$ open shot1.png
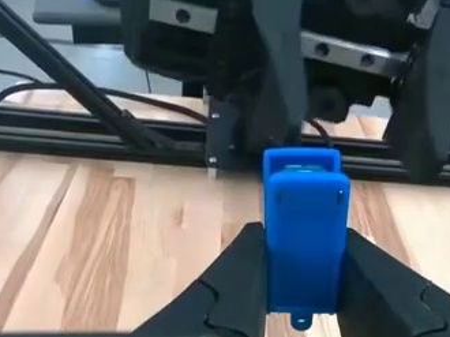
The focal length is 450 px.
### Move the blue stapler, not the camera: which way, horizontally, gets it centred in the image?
Left

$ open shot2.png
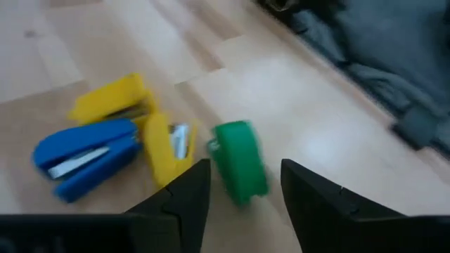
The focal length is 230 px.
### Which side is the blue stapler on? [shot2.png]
Left

